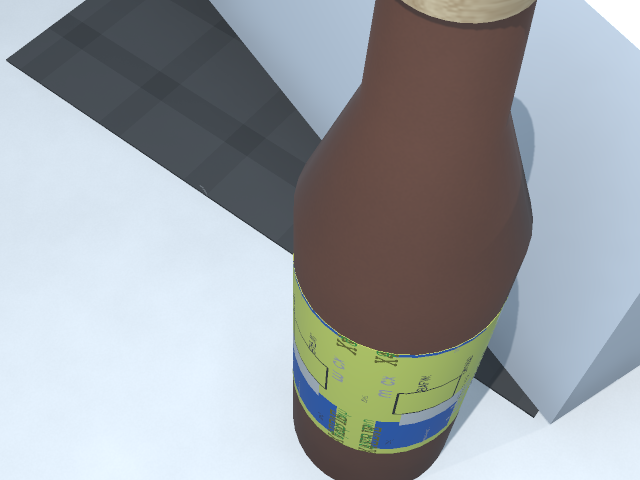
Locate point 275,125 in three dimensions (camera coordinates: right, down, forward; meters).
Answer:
(-0.021, -0.053, 0.411)

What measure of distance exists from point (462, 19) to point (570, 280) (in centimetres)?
14.9

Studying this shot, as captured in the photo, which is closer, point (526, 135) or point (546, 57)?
point (546, 57)

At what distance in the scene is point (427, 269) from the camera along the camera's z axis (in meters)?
0.197

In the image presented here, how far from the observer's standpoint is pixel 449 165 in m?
0.181

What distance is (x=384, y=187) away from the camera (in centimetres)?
18.7

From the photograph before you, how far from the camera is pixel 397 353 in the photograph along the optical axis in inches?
8.83

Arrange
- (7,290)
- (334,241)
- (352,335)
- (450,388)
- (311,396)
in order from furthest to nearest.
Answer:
(7,290)
(311,396)
(450,388)
(352,335)
(334,241)

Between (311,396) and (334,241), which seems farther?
(311,396)

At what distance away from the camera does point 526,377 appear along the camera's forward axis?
1.100 feet

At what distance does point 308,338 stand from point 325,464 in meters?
0.086

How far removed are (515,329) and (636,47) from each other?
141mm

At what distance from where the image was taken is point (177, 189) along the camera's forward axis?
1.284 feet

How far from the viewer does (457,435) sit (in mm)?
334

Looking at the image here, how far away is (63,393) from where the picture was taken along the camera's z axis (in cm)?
33.8

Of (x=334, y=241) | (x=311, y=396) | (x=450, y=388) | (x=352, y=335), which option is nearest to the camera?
(x=334, y=241)

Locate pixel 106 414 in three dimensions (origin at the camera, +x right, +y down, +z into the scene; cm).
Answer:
(-8.1, 6.6, 33.4)

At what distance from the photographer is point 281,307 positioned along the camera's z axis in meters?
0.361

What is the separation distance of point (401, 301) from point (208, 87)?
246 mm

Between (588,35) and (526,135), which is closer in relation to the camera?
(588,35)

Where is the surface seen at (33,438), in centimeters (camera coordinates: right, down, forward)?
(-10.7, 7.4, 32.9)

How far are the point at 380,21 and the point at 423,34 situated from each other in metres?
0.012

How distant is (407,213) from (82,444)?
194 mm
